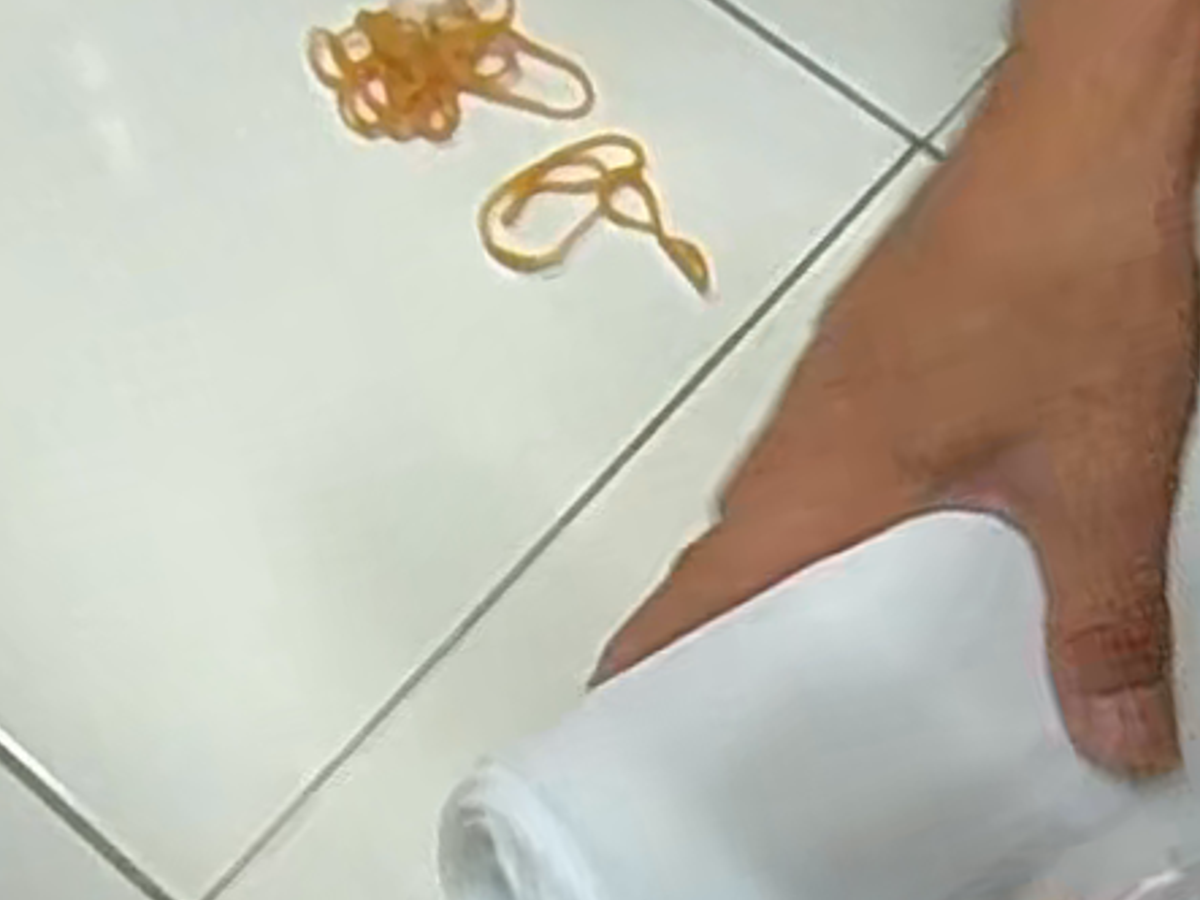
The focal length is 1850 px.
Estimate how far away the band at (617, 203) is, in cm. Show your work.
Endpoints: (475, 223), (705, 251)
Real size ≈ 6.4 cm
Size in the image = √((705 - 475)² + (251 - 223)²) = 232 px
Depth = focal length · real size / size in the image = 1850 · 6.4 / 232 = 51.0 cm
